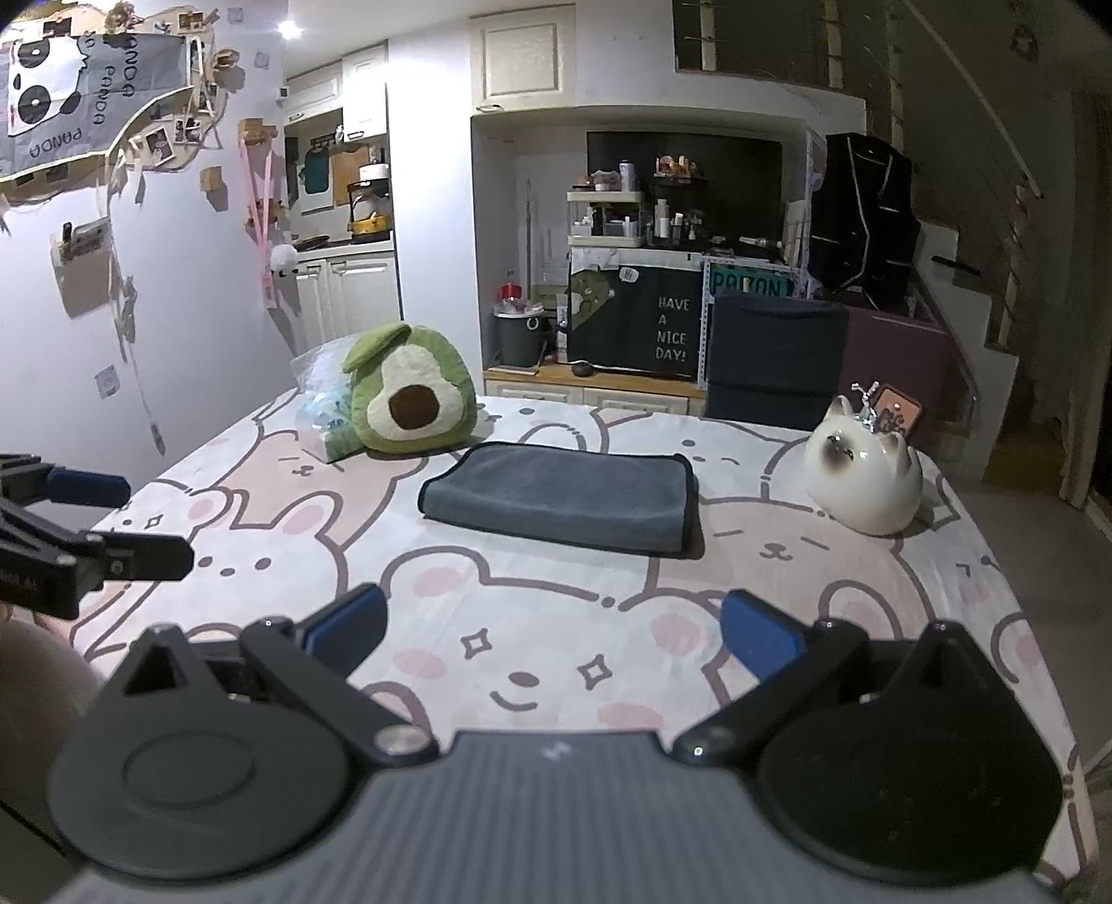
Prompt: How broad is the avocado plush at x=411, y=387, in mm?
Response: ~171 millimetres

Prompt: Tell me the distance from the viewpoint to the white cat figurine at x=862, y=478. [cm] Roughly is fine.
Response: ~51 centimetres

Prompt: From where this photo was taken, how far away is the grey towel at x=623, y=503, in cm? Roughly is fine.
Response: ~57 centimetres

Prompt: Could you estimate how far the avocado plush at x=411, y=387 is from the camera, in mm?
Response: ~682 millimetres

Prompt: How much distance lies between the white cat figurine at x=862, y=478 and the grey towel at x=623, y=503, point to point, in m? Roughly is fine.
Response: ~0.28 metres

